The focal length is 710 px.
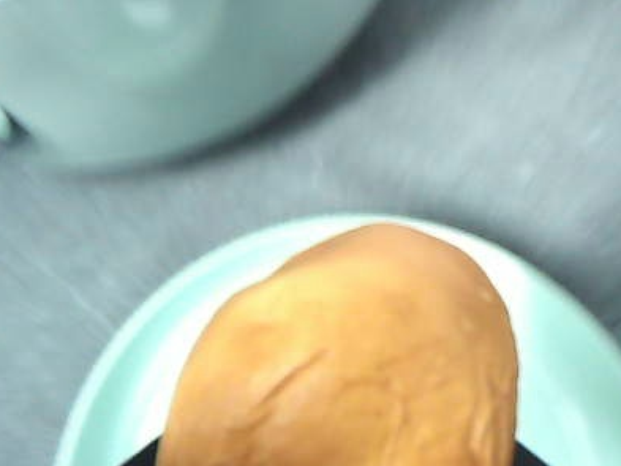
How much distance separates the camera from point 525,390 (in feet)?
0.80

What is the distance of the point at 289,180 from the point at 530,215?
0.09 metres

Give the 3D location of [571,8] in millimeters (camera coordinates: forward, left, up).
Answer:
(283, -101, 87)

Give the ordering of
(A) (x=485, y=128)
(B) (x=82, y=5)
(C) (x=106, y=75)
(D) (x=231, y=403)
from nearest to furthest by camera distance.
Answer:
(D) (x=231, y=403) → (B) (x=82, y=5) → (C) (x=106, y=75) → (A) (x=485, y=128)

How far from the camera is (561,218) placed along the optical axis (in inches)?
10.36

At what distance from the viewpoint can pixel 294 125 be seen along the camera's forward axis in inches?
11.32

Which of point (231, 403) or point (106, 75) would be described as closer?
point (231, 403)

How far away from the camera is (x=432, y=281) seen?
0.313ft

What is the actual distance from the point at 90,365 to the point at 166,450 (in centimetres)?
19.5

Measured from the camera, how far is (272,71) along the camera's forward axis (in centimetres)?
24.0

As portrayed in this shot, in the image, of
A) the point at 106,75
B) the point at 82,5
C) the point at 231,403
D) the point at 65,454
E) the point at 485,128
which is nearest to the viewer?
the point at 231,403

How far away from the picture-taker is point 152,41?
199 millimetres

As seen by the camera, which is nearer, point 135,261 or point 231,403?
point 231,403

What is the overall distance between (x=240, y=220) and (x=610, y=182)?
0.14 meters

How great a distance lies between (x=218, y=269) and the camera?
250 mm

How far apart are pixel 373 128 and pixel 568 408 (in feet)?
0.41

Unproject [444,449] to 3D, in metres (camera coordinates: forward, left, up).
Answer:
(0.084, -0.016, -0.026)

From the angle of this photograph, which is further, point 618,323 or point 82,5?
point 618,323

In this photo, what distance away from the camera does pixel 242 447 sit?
83mm

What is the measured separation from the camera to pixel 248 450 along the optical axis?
8.3 cm

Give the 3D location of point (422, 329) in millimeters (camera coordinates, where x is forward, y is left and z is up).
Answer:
(88, -14, -12)

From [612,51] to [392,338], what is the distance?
9.12 inches

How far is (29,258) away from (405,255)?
0.23 meters
